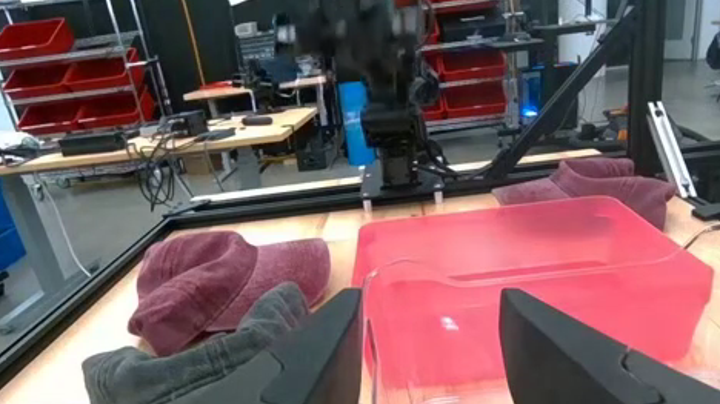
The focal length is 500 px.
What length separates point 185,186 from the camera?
2.331 meters

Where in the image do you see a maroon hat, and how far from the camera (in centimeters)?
(225, 278), 46.8 centimeters

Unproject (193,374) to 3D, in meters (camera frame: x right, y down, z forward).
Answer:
(-0.113, 0.118, 0.340)

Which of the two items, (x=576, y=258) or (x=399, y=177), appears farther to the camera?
(x=399, y=177)

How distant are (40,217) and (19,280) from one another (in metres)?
0.728

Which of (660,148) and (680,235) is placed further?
(660,148)

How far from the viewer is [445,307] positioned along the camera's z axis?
344mm

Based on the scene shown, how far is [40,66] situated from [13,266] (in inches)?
52.36

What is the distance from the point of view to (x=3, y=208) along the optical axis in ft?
10.805

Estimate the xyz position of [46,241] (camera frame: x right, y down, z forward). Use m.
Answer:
(-1.701, 0.221, 2.789)

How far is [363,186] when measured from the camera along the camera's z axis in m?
0.808

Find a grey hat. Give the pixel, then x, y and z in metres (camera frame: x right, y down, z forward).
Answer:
(193, 354), at (-0.117, 0.108, 0.353)

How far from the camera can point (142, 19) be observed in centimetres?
370.0

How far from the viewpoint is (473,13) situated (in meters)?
3.237

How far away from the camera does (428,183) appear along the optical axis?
771 mm

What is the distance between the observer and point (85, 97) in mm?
3337

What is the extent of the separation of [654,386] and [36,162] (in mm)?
2533

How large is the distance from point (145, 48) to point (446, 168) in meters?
3.539

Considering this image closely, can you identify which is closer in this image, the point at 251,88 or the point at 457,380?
the point at 457,380
